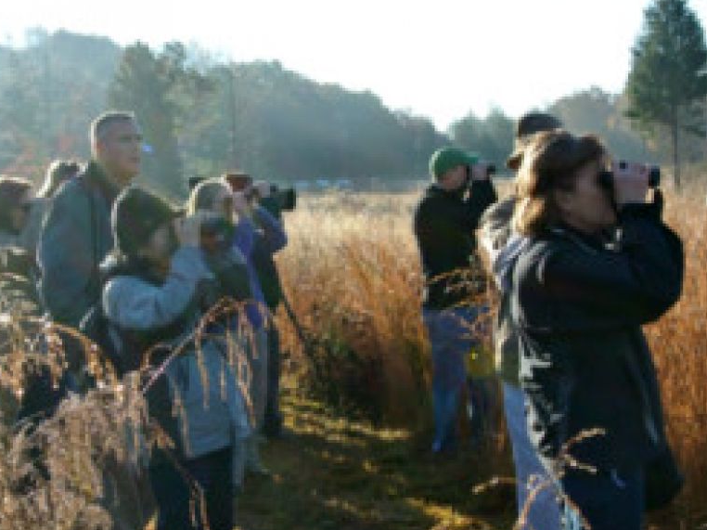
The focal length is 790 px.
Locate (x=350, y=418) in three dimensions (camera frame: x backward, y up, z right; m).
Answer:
(-6.02, -1.16, -0.02)

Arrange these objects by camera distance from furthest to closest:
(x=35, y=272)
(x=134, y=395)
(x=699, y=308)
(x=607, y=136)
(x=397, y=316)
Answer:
(x=607, y=136)
(x=397, y=316)
(x=35, y=272)
(x=699, y=308)
(x=134, y=395)

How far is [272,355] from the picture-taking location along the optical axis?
5.72m

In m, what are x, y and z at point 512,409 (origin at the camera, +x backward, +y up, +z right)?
(-2.84, -0.52, 0.57)

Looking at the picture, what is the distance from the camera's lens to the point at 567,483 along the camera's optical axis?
6.73 feet

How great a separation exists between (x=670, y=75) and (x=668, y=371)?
28.9m

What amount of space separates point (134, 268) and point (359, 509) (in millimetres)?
2213

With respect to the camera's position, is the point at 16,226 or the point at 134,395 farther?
the point at 16,226

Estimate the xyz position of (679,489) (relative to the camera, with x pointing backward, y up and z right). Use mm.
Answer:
(-2162, -615, 893)

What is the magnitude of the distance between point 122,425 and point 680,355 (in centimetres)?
247

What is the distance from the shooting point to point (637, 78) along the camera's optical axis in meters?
30.3

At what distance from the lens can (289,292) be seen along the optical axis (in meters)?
7.30

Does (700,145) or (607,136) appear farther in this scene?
(607,136)

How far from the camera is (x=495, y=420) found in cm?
436

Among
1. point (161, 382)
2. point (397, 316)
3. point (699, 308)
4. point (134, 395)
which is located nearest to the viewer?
point (134, 395)

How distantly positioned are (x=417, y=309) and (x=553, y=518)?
2946mm

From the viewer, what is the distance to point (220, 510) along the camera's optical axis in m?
2.86

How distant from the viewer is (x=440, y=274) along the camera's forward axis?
4524 millimetres

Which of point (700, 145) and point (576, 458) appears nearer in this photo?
point (576, 458)

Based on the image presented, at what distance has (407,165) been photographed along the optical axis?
47.8 metres

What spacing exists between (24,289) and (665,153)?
131 feet

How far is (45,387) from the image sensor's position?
3.77 meters

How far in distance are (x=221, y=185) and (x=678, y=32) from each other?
1179 inches
